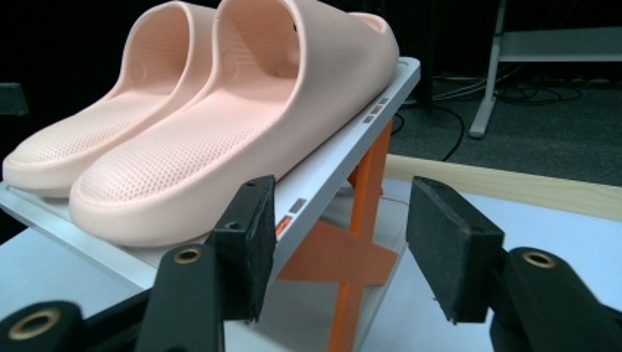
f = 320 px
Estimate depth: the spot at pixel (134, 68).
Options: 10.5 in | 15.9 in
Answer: 10.5 in
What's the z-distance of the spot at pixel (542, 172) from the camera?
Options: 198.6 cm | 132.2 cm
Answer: 132.2 cm
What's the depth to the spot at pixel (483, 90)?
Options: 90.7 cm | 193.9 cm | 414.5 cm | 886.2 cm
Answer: 193.9 cm
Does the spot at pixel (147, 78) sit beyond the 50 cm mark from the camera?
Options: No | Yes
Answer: No
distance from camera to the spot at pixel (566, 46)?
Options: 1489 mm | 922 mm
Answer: 1489 mm
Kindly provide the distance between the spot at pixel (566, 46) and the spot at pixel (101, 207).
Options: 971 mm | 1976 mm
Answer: 1976 mm
